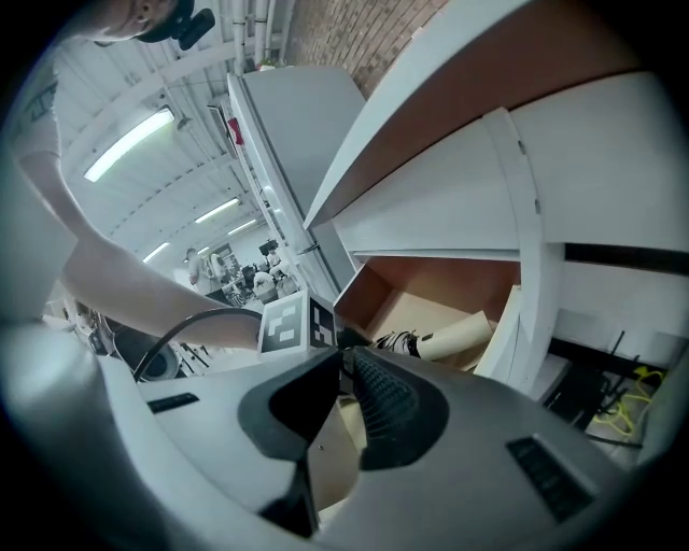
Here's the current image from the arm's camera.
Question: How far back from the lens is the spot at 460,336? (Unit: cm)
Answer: 15

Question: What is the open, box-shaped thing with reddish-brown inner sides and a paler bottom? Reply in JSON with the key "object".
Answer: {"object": "drawer"}

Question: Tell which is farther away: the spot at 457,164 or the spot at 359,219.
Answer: spot at 359,219

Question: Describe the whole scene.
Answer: A fisheye view from a gripper with black fingers shows an open drawer in a white piece of furniture, with a pale, cylinder-like item that has a dark end inside. A person's arm reaches in from the left, near a white block printed with black-and-white square markers. Behind is a large room with a white ceiling, long bright lights, a patch of brick wall and some people in the distance.

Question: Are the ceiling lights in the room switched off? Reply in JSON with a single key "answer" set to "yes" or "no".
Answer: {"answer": "no"}

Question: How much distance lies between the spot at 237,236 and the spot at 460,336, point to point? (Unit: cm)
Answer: 569

